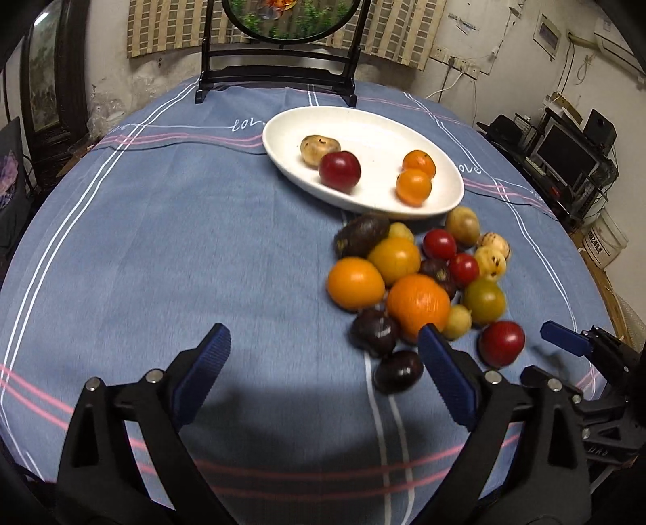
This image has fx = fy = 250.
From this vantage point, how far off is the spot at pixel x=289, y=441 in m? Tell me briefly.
Somewhere near 0.107 m.
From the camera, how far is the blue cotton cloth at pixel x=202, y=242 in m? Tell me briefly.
The depth is 0.184 m.
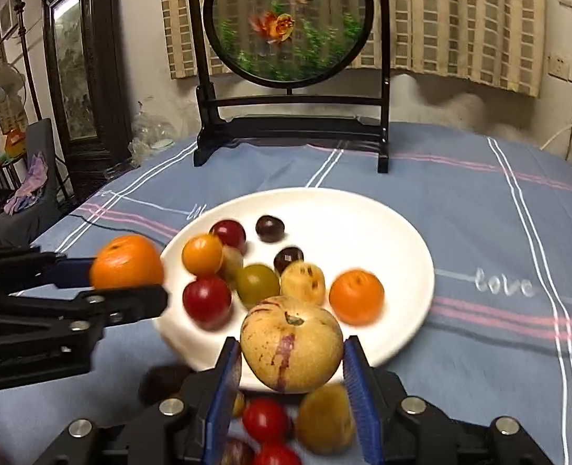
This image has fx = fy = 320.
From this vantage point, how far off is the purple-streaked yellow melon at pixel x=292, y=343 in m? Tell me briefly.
Somewhere near 0.105 m.
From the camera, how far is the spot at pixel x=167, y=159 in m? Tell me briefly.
The depth is 0.603 m.
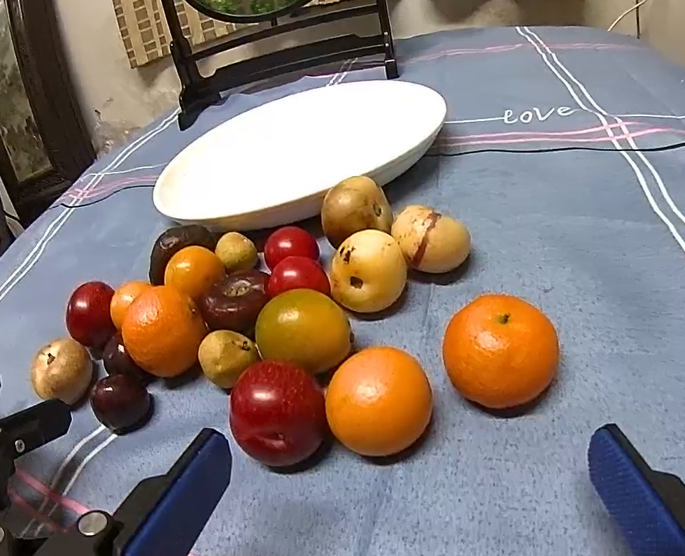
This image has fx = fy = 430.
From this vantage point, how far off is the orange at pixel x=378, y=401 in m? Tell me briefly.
Somewhere near 0.134 m.
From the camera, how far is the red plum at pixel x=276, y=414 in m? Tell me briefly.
The depth is 0.141 m.
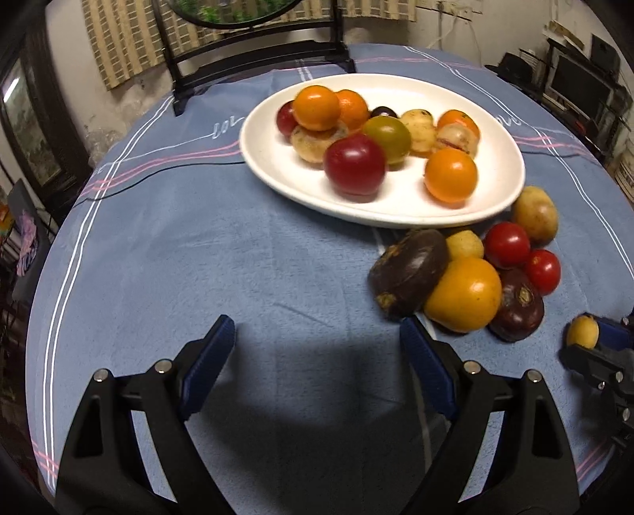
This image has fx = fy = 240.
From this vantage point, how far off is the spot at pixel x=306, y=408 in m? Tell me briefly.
Somewhere near 0.099 m.
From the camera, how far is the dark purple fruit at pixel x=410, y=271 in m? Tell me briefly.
The depth is 0.099 m.
